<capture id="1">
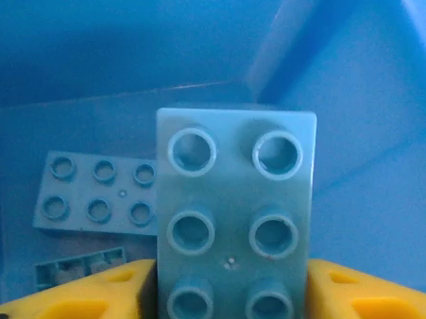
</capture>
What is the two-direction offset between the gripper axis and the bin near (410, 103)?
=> right by 4.8 cm, then up by 3.8 cm
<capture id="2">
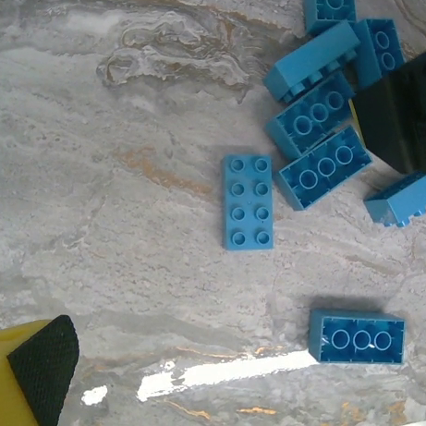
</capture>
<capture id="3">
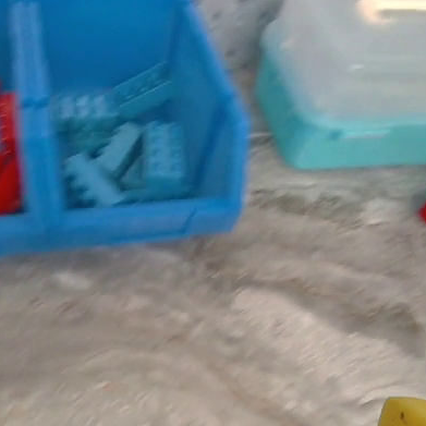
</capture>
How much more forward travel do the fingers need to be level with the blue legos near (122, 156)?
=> 32.0 cm
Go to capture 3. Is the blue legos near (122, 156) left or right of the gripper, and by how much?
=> left by 3.9 cm
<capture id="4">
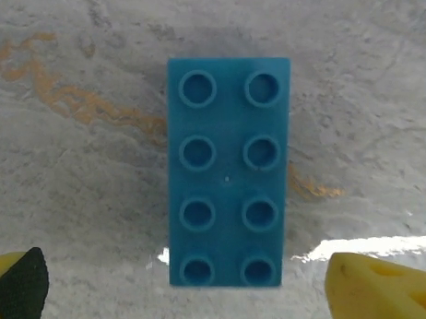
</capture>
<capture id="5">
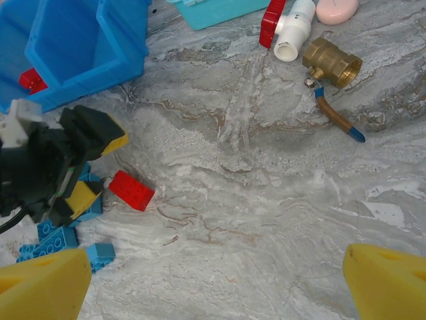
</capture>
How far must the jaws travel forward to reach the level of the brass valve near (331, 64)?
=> 23.2 cm
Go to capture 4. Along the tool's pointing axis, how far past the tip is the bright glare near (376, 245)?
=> 2.3 cm
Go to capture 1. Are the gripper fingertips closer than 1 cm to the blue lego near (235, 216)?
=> no
